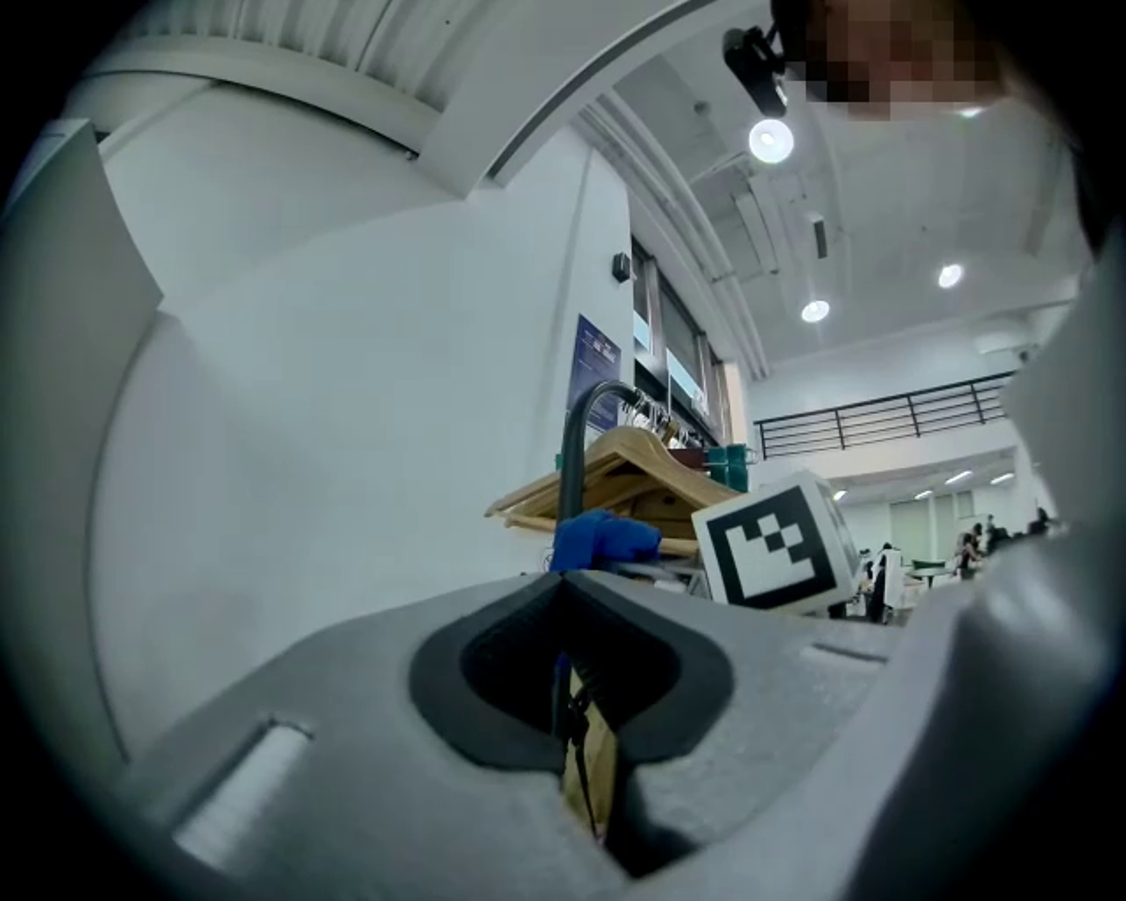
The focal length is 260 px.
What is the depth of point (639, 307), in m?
2.530
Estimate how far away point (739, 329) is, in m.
4.020
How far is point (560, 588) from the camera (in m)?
0.099
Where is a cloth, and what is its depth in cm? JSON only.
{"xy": [607, 539], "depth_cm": 18.7}
